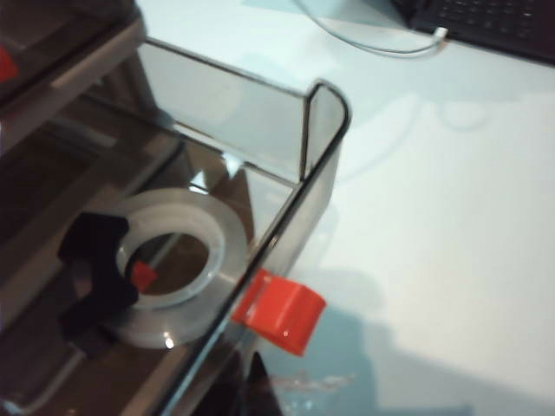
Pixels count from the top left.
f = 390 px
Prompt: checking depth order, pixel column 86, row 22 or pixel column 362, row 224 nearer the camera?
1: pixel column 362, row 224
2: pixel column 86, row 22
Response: 2

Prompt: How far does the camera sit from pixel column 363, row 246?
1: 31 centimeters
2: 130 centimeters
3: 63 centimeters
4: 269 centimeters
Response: 1

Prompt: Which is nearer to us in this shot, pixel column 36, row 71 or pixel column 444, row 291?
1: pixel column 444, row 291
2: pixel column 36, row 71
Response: 2

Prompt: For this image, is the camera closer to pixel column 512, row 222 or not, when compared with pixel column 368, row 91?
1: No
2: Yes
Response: 2

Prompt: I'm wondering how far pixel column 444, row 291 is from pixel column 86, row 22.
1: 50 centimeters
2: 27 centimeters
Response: 2

